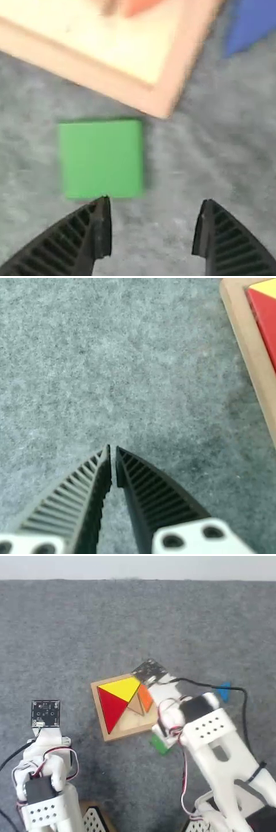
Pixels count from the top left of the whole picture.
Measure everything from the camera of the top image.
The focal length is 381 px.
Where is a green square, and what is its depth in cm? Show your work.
Position in the image: (101, 160)
Opposite edges: (59, 159), (146, 157)
Size in pixels = sqrt((146 - 59)**2 + (159 - 157)**2) = 87 px
Real size ~ 4.0 cm
Distance from the camera = focal length * real size / size in pixels = 381 * 4.0 / 87 = 17.5 cm
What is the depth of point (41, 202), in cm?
18.6
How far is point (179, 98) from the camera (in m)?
0.174
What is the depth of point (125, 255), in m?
0.194
